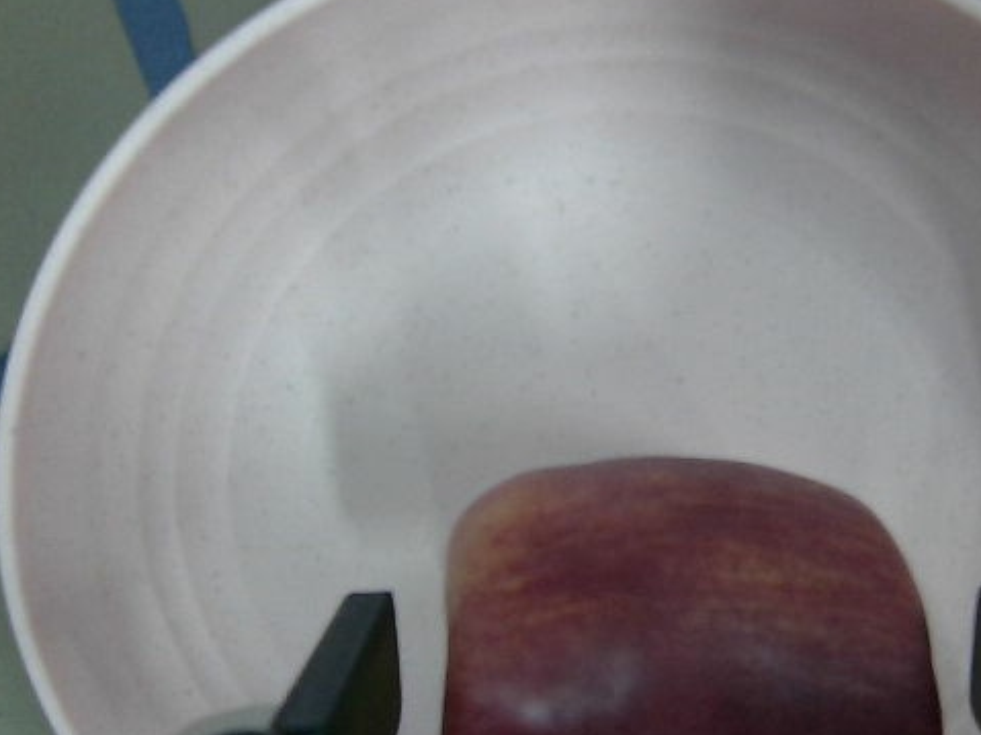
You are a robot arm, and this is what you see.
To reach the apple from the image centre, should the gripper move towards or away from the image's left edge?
Away from
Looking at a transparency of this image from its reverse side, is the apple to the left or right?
Left
